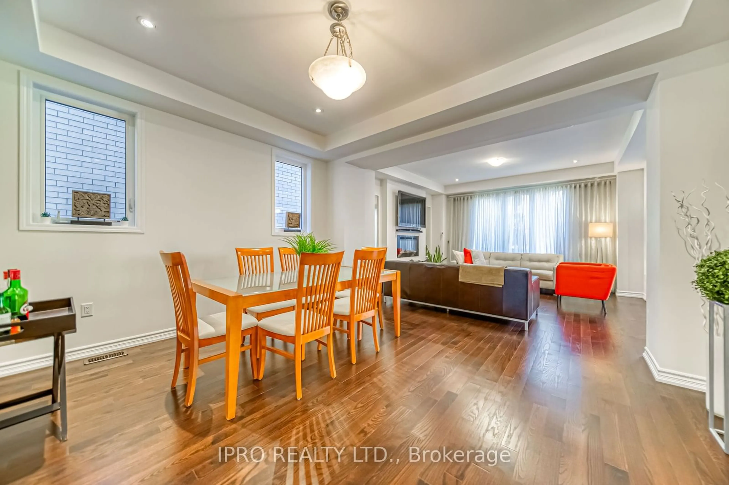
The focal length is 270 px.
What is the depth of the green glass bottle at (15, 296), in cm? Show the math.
Edges: (12, 269), (17, 317)
Actual size ≈ 23.8 cm
Size in the image = √((17 − 12)² + (317 − 269)²) = 48 px
Depth = focal length × actual size ÷ size in the image = 270 × 23.8 ÷ 48 = 133.9 cm
